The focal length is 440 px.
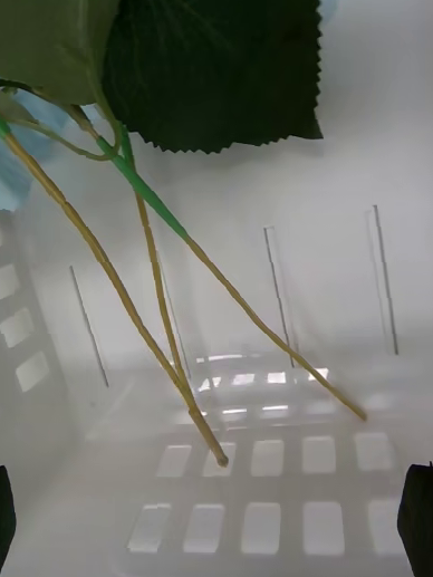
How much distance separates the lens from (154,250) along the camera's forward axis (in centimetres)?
22.3

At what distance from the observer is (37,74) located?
0.385 ft

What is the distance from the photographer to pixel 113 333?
24.3 centimetres

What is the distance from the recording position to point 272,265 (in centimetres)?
21.3

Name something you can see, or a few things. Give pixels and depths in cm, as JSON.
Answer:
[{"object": "big serrated leaf", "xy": [221, 39], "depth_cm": 13.8}]

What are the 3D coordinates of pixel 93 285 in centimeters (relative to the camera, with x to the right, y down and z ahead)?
(-6.7, -0.2, 23.7)

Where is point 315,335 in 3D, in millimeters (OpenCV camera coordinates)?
(49, 23, 220)

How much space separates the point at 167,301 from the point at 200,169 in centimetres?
7.1

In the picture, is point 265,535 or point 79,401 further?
point 79,401

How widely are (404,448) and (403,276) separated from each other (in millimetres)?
79

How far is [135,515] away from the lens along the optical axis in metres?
0.208

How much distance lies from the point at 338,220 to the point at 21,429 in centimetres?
18.7

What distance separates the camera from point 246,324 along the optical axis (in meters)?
0.226

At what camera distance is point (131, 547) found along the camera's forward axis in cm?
19.2

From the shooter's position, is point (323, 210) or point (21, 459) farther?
point (21, 459)

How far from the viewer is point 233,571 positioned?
0.172 meters

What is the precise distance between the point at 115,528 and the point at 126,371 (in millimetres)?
78
